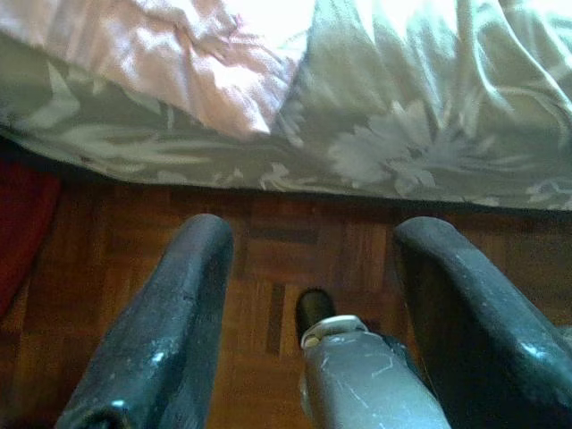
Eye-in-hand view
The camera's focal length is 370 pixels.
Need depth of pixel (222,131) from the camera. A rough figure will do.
27 cm, roughly.
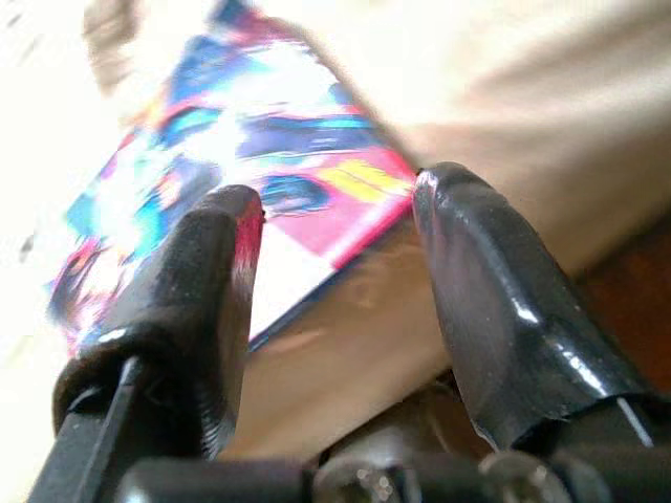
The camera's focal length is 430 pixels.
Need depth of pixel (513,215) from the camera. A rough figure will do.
7 cm, roughly.
